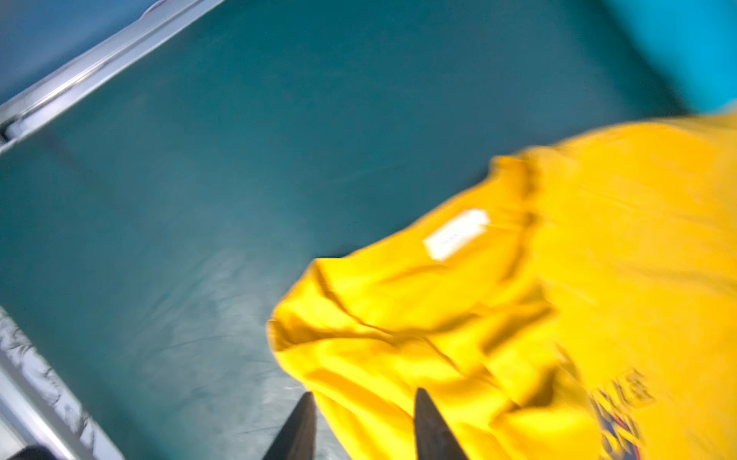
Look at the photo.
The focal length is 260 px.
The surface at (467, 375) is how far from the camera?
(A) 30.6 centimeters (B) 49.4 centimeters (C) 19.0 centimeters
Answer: C
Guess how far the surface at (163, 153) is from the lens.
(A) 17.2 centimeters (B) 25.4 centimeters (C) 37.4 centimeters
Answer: A
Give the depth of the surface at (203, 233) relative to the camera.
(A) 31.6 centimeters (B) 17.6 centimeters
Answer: B
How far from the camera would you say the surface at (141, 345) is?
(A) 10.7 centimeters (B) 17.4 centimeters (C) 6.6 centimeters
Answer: B
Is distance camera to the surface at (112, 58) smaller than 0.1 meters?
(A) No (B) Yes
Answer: A
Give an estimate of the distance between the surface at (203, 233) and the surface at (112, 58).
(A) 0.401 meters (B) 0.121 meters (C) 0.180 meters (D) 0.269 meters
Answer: B
